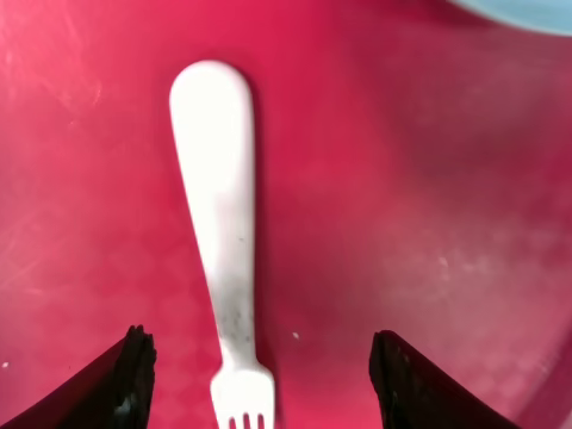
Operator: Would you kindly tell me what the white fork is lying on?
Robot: The white fork is lying on a shiny red surface.
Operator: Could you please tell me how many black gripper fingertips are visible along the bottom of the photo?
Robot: There are two black gripper fingertips visible.
Operator: From the camera, how far is the white fork at x=217, y=227?
Robot: I'd estimate 4.7 inches.
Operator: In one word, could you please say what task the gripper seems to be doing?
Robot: Grasping
Operator: How distant is pixel x=283, y=346 from the white fork at x=217, y=227?
Robot: They're about 2.5 inches apart.
Operator: I want to know how far pixel x=75, y=196 is from the camera.
Robot: It's roughly 4.5 inches from the lens.
